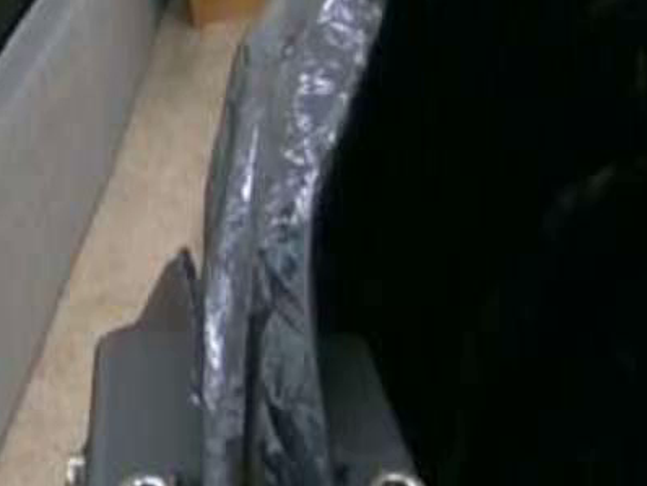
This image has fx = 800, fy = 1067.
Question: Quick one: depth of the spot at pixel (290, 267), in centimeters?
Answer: 10.2 centimeters

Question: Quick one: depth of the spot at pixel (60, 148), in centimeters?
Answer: 80.7 centimeters

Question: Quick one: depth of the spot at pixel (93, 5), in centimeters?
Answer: 92.2 centimeters

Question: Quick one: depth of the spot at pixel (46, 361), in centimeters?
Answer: 72.4 centimeters

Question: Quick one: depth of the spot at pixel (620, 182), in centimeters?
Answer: 20.4 centimeters

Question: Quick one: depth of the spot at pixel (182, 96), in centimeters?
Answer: 107.0 centimeters

